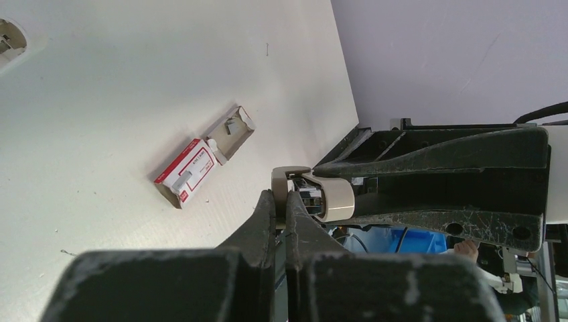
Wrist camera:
Give me the depth of pixel x=86, y=125. Use centimetres. Round it.
Answer:
It's 24 cm away.
What is the depth value of pixel x=246, y=35 in centimetres? Round it.
Answer:
About 41 cm.
Pixel x=377, y=33 is how far from the camera in centimetres? Round it.
Answer:
Maybe 68 cm.
Pixel x=412, y=239 — depth in centimetres? Round it.
Answer:
Approximately 71 cm.
Judging by depth only, is pixel x=4, y=237 nearer to the viewer than pixel x=534, y=185? Return a boolean.
Answer:
False
What distance is pixel x=410, y=190 from the camera at in centimetres? Round it.
Answer:
Its depth is about 20 cm.
